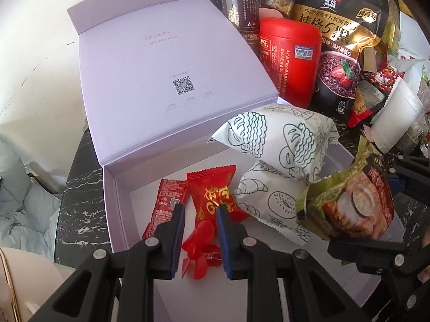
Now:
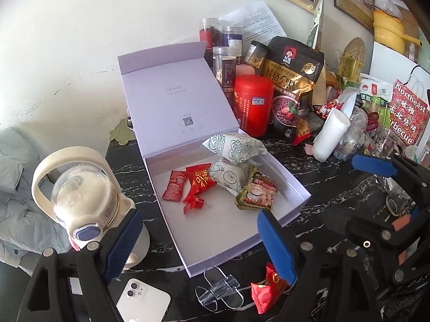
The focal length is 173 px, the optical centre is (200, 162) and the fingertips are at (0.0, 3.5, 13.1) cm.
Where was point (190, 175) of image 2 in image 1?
[195, 192]
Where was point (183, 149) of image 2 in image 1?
[176, 141]
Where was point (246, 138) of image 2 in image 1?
[313, 117]
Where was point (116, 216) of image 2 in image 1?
out of view
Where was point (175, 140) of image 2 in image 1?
[160, 124]
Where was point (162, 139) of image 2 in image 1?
[136, 126]
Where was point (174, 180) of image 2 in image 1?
[163, 201]
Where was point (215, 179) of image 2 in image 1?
[248, 209]
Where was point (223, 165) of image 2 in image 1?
[266, 178]
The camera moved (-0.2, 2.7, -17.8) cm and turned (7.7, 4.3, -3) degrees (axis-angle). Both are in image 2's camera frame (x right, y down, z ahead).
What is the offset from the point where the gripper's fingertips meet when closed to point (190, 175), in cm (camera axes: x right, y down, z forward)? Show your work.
Match in image 1: (195, 192)
Lens distortion: small
Without the rotation = (195, 192) rotated by (-7.7, -4.3, 3) degrees = (179, 216)
Parallax in y = 216 − 175 = 41 px
Pixels from centre = 216 − 162 = 54 px
Depth = (focal length × move down − pixels from centre × move ahead) / parallax = (173 × 2.7 − 54 × (-17.8)) / 41 = (467.1 − (-961.2)) / 41 = 1428.3 / 41 = 34.8 cm
Right of the camera = (x − centre x) × depth / focal length = (190 − 200) × 34.8 / 173 = -2.0 cm
Down from the camera = (y − centre y) × depth / focal length = (175 − 162) × 34.8 / 173 = 2.6 cm
From the fingertips = (right, down, depth) − fingertips = (-2.0, 2.6, 34.8) − (0.0, 3.5, 13.1) = (-2.0, -0.9, 21.7) cm
Would the fingertips close on that exact spot? no
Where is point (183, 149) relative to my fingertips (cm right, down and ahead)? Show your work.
Match in image 1: (176, 141)
Lens distortion: small
Without the rotation = (176, 141) rotated by (-7.7, -4.3, 3) degrees = (163, 163)
Parallax in x = 163 − 183 = -20 px
Pixels from centre = 163 − 200 = -37 px
Depth = (focal length × move right − pixels from centre × move ahead) / parallax = (173 × (-0.2) − (-37) × (-17.8)) / (-20) = (-34.6 − 658.6) / (-20) = -693.2 / (-20) = 34.7 cm
Right of the camera = (x − centre x) × depth / focal length = (183 − 200) × 34.7 / 173 = -3.4 cm
Down from the camera = (y − centre y) × depth / focal length = (149 − 162) × 34.7 / 173 = -2.6 cm
From the fingertips = (right, down, depth) − fingertips = (-3.4, -2.6, 34.7) − (0.0, 3.5, 13.1) = (-3.4, -6.1, 21.6) cm
Would the fingertips close on that exact spot? no
